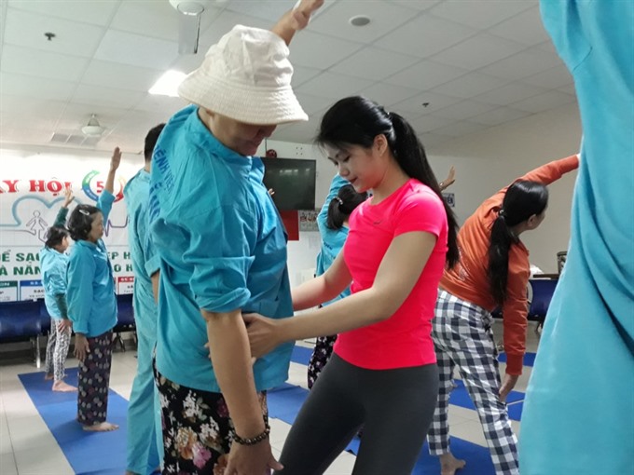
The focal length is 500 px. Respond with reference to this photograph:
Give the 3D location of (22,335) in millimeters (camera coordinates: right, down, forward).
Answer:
(-3648, 1220, 6215)

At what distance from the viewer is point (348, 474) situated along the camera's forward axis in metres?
2.58

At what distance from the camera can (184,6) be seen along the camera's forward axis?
3748 millimetres

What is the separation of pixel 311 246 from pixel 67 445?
600 centimetres

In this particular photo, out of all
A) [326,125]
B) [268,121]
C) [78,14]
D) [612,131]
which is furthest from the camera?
[78,14]

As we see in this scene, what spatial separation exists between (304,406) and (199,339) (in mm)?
483

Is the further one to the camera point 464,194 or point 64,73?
point 464,194

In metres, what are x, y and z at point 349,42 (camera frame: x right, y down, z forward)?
(0.31, -1.86, 4.76)

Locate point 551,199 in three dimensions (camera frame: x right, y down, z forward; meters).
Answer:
(3.59, -0.58, 7.67)

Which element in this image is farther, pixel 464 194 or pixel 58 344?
pixel 464 194

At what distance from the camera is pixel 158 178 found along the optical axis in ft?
3.52

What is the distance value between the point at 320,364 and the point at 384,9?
2914 millimetres

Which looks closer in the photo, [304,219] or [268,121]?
[268,121]

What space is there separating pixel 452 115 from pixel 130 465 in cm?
642

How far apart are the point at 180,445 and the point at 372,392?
47cm

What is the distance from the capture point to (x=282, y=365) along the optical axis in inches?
43.7

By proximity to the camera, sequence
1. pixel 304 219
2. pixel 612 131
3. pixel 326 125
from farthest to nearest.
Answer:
pixel 304 219
pixel 326 125
pixel 612 131

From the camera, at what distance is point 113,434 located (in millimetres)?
3443

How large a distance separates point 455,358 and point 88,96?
5.41 m

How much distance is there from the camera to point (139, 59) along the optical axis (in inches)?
195

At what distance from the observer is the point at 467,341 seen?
2258 mm

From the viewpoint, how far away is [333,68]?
544cm

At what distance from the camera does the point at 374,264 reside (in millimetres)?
1308
